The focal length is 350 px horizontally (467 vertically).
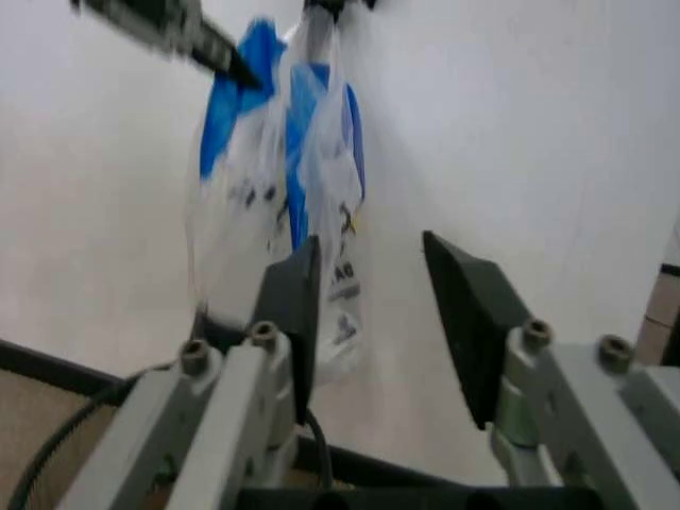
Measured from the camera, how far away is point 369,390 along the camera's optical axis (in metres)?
0.586

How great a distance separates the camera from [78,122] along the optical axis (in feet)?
1.925

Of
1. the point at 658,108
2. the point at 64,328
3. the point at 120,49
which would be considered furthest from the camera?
the point at 64,328

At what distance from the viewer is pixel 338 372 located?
21.03 inches

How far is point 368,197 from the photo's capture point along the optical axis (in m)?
0.523

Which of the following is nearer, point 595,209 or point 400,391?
point 595,209

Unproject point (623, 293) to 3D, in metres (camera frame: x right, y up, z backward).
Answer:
(0.415, -0.043, -0.489)

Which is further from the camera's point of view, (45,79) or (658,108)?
(45,79)

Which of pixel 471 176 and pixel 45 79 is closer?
pixel 471 176

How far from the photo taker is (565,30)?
44.0 centimetres

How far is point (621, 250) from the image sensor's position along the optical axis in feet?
1.569

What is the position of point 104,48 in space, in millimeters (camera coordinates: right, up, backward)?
(-372, 249, -552)

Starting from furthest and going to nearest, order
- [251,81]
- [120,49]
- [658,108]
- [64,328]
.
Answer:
1. [64,328]
2. [120,49]
3. [658,108]
4. [251,81]

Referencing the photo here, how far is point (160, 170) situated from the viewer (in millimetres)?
575

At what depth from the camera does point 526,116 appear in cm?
46.6

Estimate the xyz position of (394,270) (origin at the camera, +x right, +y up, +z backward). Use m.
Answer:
(0.093, -0.019, -0.538)

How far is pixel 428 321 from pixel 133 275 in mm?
525

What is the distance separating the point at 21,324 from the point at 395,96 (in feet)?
2.644

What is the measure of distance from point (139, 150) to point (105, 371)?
34.9cm

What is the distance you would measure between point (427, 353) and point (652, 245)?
32.9 cm

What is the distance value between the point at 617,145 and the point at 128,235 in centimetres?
76.8

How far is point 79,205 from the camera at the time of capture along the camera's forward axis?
2.028 ft

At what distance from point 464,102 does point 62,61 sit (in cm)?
64.7
